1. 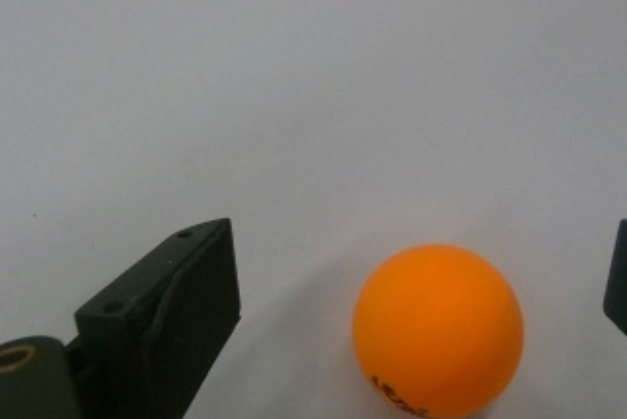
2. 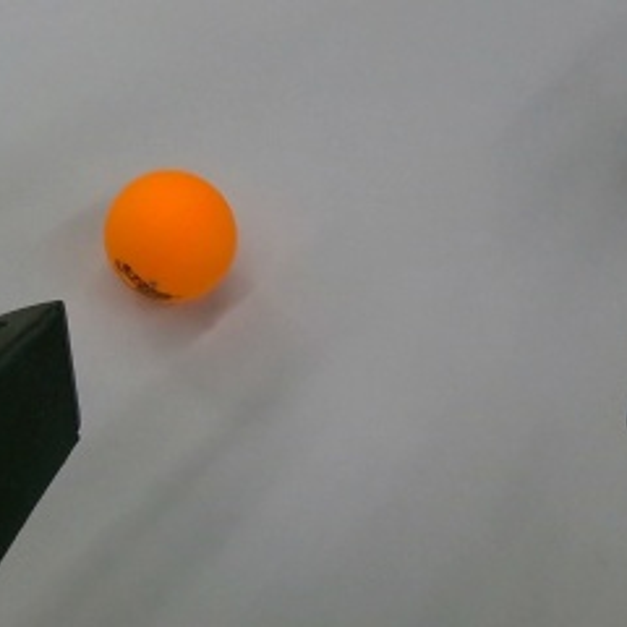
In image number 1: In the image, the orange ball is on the right.
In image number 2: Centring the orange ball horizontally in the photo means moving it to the right.
